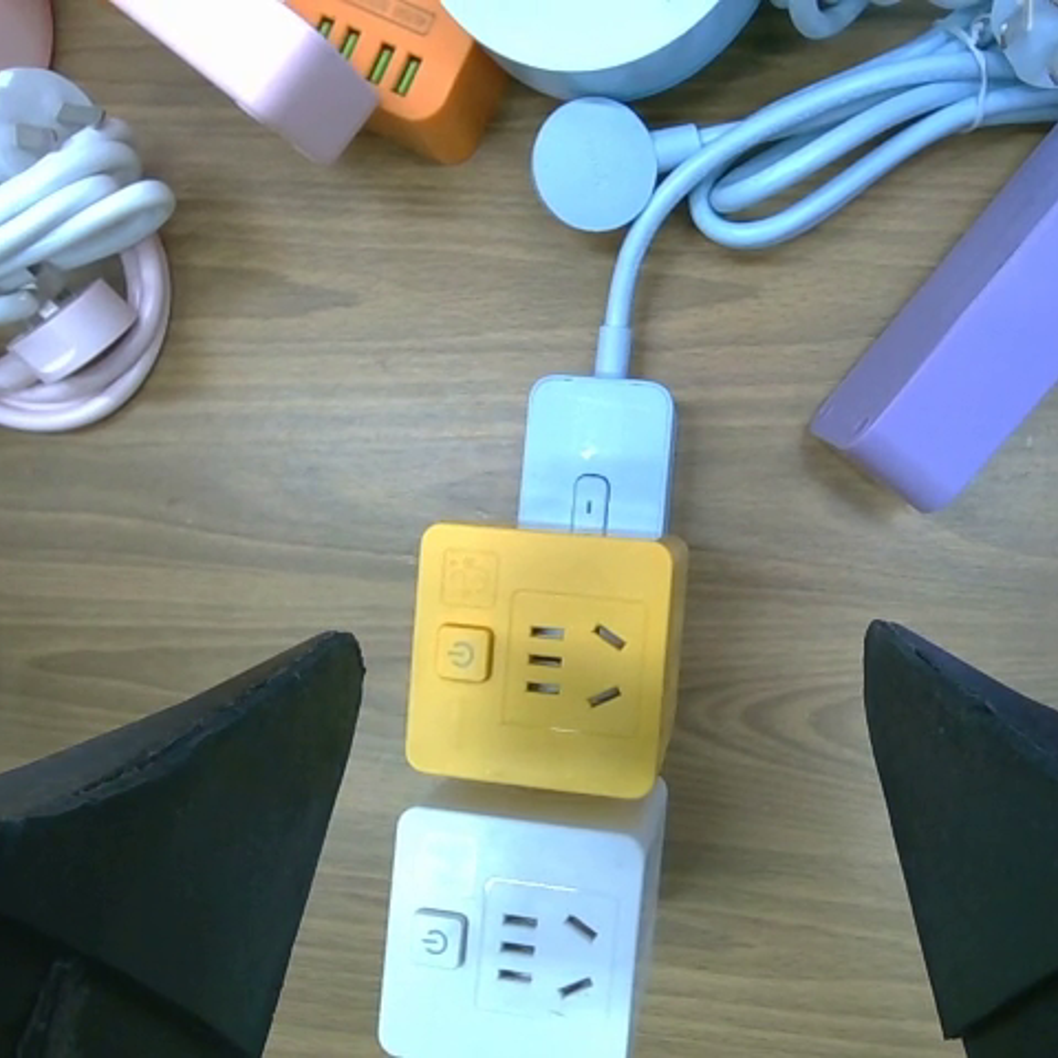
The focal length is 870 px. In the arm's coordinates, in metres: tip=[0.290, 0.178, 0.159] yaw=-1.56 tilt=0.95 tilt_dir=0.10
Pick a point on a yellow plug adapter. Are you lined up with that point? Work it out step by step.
Yellow plug adapter: pixel (543, 666)
Going straight down, the gripper lands at: (643, 636)
Gap right in the image ≈ -0.022 m
Gap up in the image ≈ -0.007 m
Image right, in the arm's axes = (cos(yaw), sin(yaw)) = (cos(-1.56), sin(-1.56)) = (0.011, -1.000)
Image up, in the arm's axes = (-sin(yaw), cos(yaw)) = (1.000, 0.011)
Move = gap right × image right + gap up × image up = -0.022 × (0.011, -1.000) + (-0.007) × (1.000, 0.011) = (-0.007, 0.022) m
Goal = tip + move = (0.290, 0.178) + (-0.007, 0.022) = (0.283, 0.200) m
Distance to move = √((-0.007)² + 0.022²) = 0.023 m
Lined up (within 0.02 m)? 0.023 ≥ 0.02, so no
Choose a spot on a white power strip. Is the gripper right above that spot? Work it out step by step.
White power strip: pixel (525, 891)
Going straight down, the gripper lands at: (643, 636)
Gap right in the image ≈ -0.028 m
Gap up in the image ≈ -0.057 m
Image right, in the arm's axes = (cos(yaw), sin(yaw)) = (cos(-1.56), sin(-1.56)) = (0.011, -1.000)
Image up, in the arm's axes = (-sin(yaw), cos(yaw)) = (1.000, 0.011)
Move = gap right × image right + gap up × image up = -0.028 × (0.011, -1.000) + (-0.057) × (1.000, 0.011) = (-0.057, 0.027) m
Goal = tip + move = (0.290, 0.178) + (-0.057, 0.027) = (0.233, 0.205) m
Distance to move = √((-0.057)² + 0.027²) = 0.063 m
Lined up (within 0.02 m)? 0.063 ≥ 0.02, so no
